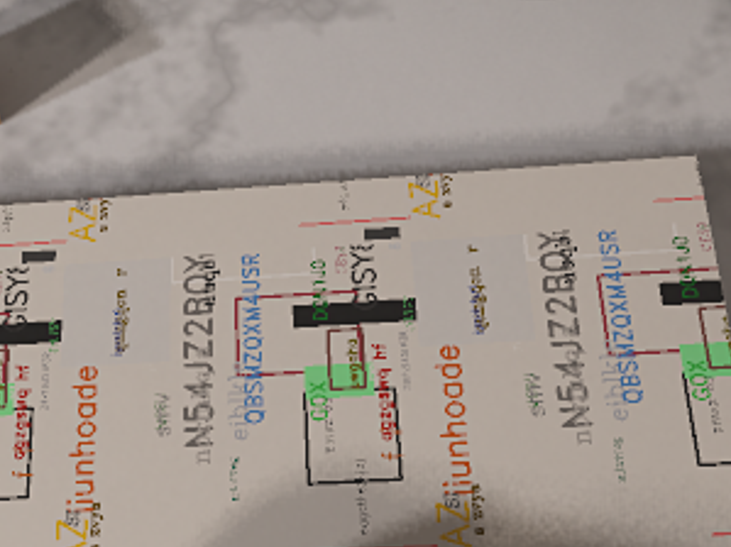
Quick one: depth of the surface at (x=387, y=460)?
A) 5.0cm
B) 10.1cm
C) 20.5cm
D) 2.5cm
C
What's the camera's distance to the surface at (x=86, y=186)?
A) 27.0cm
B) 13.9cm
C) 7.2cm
A
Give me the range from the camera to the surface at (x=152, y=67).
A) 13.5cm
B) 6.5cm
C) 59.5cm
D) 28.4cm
D
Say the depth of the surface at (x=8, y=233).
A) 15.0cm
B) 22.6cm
B
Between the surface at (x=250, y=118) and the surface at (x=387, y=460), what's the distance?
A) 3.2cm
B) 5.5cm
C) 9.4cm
C
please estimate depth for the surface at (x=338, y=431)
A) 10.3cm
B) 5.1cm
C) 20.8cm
C
